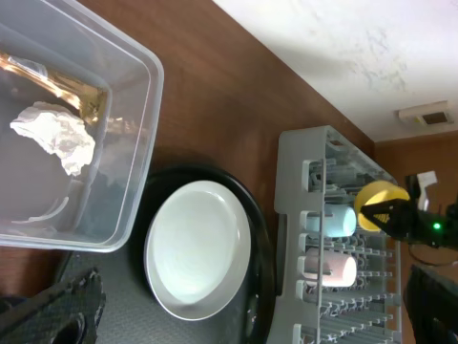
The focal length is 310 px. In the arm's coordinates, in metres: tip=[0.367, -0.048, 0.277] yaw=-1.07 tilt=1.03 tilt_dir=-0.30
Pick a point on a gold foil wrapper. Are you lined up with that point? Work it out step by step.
Gold foil wrapper: at (82, 96)
Where the gripper would land if lowered straight down: (42, 249)
Offset right in the image ≈ 0.034 m
Offset up in the image ≈ 0.146 m
Image right, in the arm's axes = (cos(yaw), sin(yaw)) = (cos(-1.07), sin(-1.07)) = (0.480, -0.877)
Image up, in the arm's axes = (-sin(yaw), cos(yaw)) = (0.877, 0.480)
Move = offset right × image right + offset up × image up = 0.034 × (0.480, -0.877) + 0.146 × (0.877, 0.480) = (0.144, 0.040) m
Goal = tip + move = (0.367, -0.048) + (0.144, 0.040) = (0.511, -0.008) m
Distance to move = √(0.144² + 0.040²) = 0.149 m
Lined up (within 0.02 m)? 0.149 ≥ 0.02, so no
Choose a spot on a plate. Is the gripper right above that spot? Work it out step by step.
Plate: at (197, 240)
Where the gripper would land if lowered straight down: (42, 249)
Offset right in the image ≈ 0.219 m
Offset up in the image ≈ 0.000 m
Image right, in the arm's axes = (cos(yaw), sin(yaw)) = (cos(-1.07), sin(-1.07)) = (0.480, -0.877)
Image up, in the arm's axes = (-sin(yaw), cos(yaw)) = (0.877, 0.480)
Move = offset right × image right + offset up × image up = 0.219 × (0.480, -0.877) + 0.000 × (0.877, 0.480) = (0.105, -0.192) m
Goal = tip + move = (0.367, -0.048) + (0.105, -0.192) = (0.472, -0.240) m
Distance to move = √(0.105² + (-0.192)²) = 0.219 m
Lined up (within 0.02 m)? 0.219 ≥ 0.02, so no
